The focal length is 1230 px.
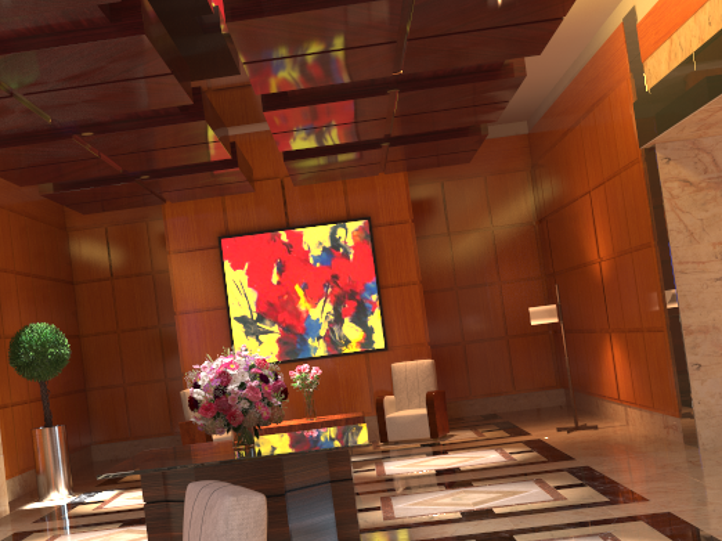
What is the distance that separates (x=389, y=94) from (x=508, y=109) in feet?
23.8

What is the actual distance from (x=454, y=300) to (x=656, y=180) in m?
6.95

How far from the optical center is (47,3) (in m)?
6.29

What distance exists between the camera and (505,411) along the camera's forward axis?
59.2 ft

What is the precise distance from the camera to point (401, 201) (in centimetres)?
1594

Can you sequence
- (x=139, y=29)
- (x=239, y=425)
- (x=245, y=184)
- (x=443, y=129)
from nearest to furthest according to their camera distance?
(x=139, y=29), (x=239, y=425), (x=443, y=129), (x=245, y=184)

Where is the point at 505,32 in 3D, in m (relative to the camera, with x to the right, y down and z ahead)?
(0.98, -1.62, 8.45)

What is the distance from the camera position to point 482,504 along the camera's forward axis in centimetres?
926

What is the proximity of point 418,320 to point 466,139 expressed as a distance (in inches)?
136

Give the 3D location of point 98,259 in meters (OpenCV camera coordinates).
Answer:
(-3.91, -0.17, 18.06)

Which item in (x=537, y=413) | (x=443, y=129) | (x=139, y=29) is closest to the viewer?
(x=139, y=29)

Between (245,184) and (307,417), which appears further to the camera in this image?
(245,184)

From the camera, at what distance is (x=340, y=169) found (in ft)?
46.3

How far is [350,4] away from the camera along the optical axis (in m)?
7.18

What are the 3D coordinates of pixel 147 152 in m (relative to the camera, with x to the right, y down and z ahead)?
(-1.98, -1.09, 11.22)

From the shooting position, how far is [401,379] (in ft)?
50.2

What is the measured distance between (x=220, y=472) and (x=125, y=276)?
1127 centimetres

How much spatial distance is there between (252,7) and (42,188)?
6406mm

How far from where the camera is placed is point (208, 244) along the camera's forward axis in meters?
15.9

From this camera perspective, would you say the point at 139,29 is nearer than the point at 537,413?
Yes

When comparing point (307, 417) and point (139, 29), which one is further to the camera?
point (307, 417)

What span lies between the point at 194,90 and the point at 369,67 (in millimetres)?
1840

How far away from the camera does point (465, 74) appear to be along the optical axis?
10.1 m
